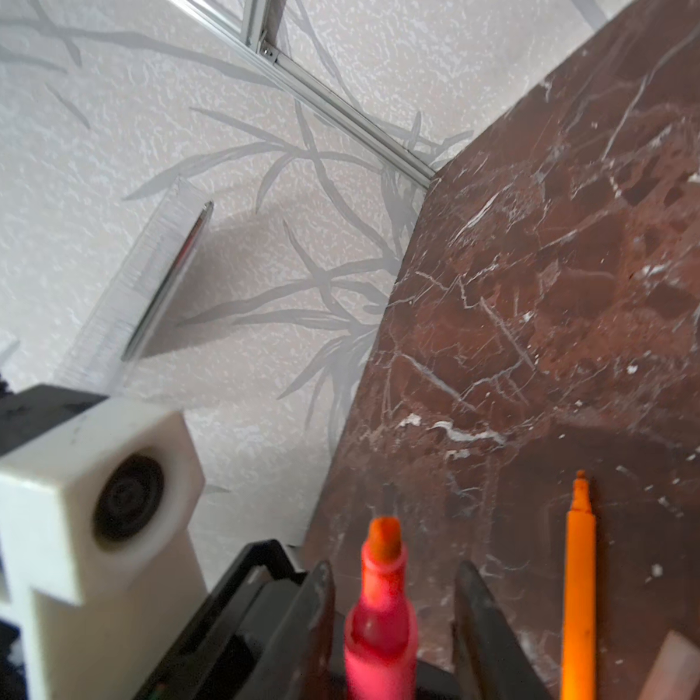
To tow the orange pen at (580, 635) closer to the centre of the photo, which side of it should the rope be tied to, left or right?
A: left
B: right
A: left
To slide the pink pen at (381, 625) away from the orange pen at (580, 635), which way do I push it, left or right, from the camera's view?
A: right
B: left
B: left
Would it be correct to say the orange pen at (580, 635) sits farther from the lens than the pink pen at (381, 625)?
A: yes
B: no
A: yes
Towing the pink pen at (381, 625) and the orange pen at (580, 635) away from the lens together, is the orange pen at (580, 635) the trailing one?
A: yes
B: no
B: no
